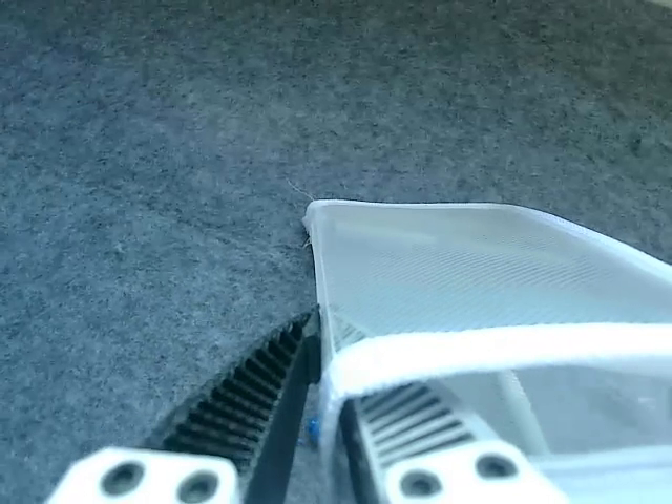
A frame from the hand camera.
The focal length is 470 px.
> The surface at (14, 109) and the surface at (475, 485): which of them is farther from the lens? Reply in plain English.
The surface at (14, 109) is farther.
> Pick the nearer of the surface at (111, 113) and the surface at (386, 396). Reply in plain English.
The surface at (386, 396) is the nearer one.
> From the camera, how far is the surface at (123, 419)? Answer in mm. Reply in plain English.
It's roughly 256 millimeters from the lens.
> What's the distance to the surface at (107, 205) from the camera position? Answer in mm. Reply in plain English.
303 millimeters from the camera.
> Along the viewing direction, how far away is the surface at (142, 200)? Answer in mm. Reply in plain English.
The depth is 306 millimeters.
